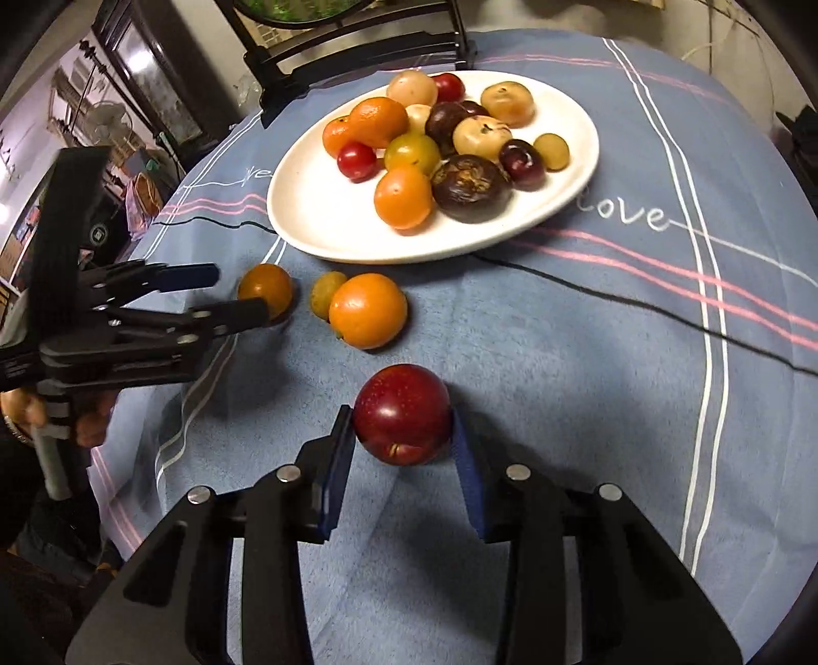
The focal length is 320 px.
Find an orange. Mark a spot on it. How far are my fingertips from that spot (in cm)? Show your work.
Where the fingertips would meet: at (407, 420), depth ~ 12.9 cm
Orange: at (367, 310), depth ~ 14.7 cm
Forward = object depth - fingertip depth = 14.7 - 12.9 = 1.8 cm
Right of the fingertips ~ -1.9 cm
Down from the fingertips ~ -4.7 cm
Total distance = sqrt(forward**2 + right**2 + down**2) = sqrt(1.8**2 + (-1.9)**2 + (-4.7)**2) = 5.4 cm
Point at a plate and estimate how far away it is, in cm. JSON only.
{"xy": [322, 213], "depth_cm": 22.2}
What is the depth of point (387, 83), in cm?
33.8
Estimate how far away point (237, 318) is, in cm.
15.2
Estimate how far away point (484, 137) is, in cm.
17.2
